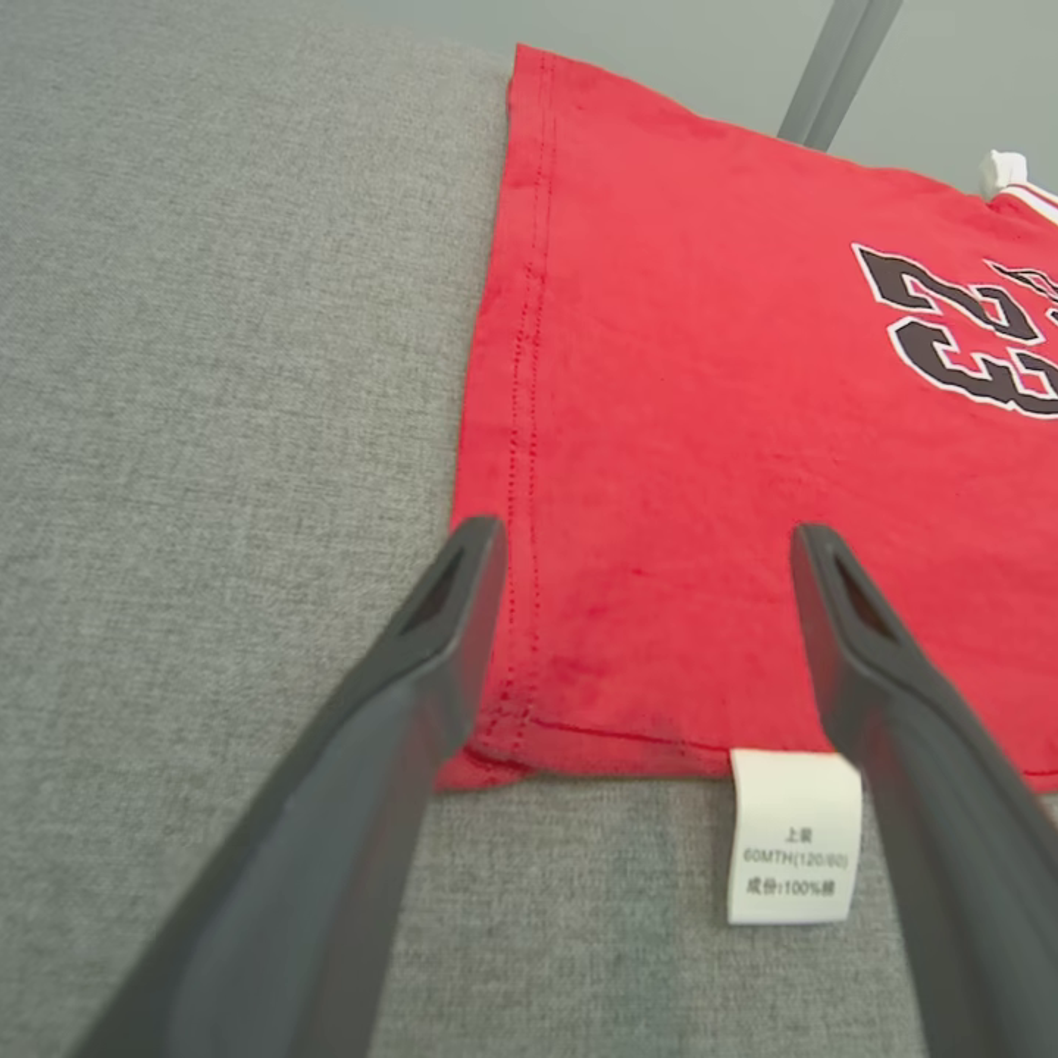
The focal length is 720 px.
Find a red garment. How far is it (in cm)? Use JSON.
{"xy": [798, 340], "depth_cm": 22.9}
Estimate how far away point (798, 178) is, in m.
0.32
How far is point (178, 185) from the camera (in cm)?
19.7
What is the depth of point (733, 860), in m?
0.13
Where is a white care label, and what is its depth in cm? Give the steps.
Location: (798, 788)
Opposite edges: (793, 923), (797, 752)
Span in the image = √((797 - 793)² + (923 - 752)²) = 171 px
Actual span ≈ 3.0 cm
Depth = focal length · actual span / span in the image = 720 · 3.0 / 171 = 12.6 cm
